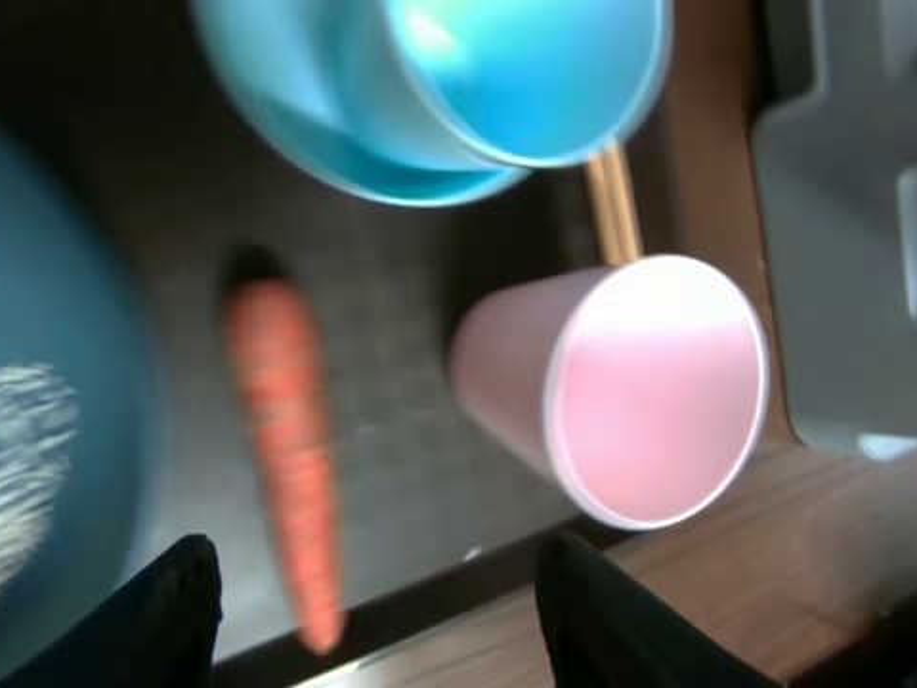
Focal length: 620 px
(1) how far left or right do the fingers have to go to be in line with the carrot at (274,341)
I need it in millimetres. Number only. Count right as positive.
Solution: -32
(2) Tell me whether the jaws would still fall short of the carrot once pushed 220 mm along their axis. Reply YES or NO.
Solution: NO
